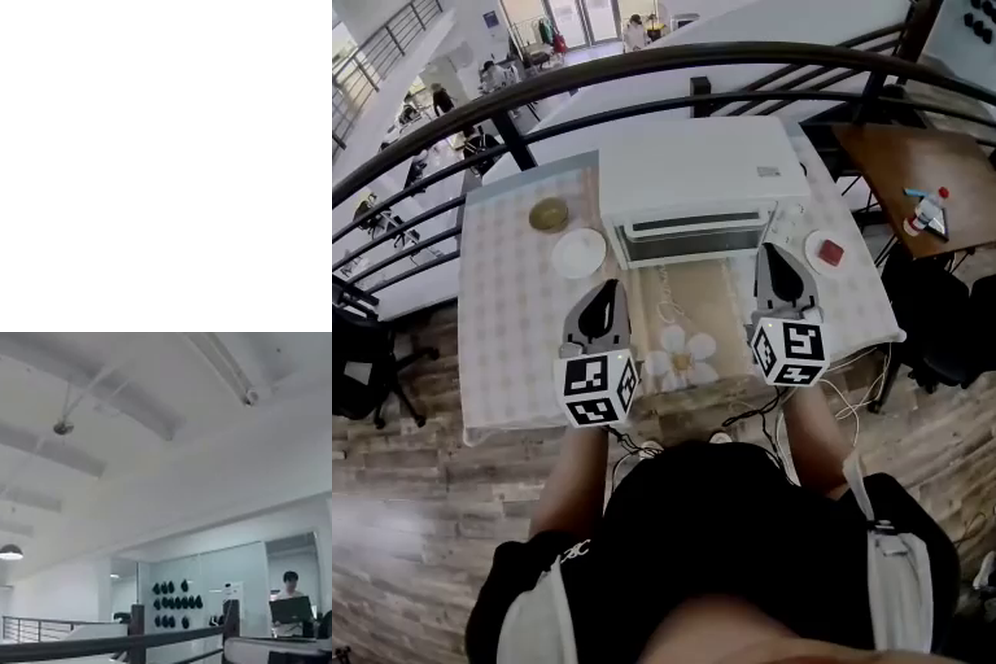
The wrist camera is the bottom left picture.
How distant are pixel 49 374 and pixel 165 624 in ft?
15.696

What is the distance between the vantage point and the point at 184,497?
128.26 inches

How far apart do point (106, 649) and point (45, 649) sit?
34.1 centimetres

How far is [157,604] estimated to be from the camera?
492.0 centimetres

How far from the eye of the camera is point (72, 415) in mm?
3044

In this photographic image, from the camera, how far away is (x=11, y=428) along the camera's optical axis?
2915 millimetres

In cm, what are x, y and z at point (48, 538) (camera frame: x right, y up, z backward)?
(-258.6, -84.0, -482.0)

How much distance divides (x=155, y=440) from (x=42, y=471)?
1.955 m

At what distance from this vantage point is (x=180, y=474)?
3.422m

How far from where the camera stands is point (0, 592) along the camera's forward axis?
458.0 centimetres

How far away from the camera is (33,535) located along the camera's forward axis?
518.0cm

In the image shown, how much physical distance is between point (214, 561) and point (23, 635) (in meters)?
4.566

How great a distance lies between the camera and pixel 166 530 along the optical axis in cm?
323.9

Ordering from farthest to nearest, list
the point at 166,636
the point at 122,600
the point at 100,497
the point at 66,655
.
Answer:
the point at 122,600 > the point at 100,497 > the point at 166,636 > the point at 66,655

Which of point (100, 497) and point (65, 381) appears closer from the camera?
point (65, 381)

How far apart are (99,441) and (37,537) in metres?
3.089

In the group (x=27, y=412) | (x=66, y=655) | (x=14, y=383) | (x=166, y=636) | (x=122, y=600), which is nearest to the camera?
(x=66, y=655)

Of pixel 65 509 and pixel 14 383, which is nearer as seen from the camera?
pixel 14 383

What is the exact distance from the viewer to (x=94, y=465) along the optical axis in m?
4.125

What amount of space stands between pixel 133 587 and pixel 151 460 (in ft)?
9.426

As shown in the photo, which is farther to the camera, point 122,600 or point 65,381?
point 122,600

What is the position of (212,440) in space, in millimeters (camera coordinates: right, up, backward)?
(603, 722, -3309)

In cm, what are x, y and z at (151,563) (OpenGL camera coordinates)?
(-27.1, -144.7, -535.6)
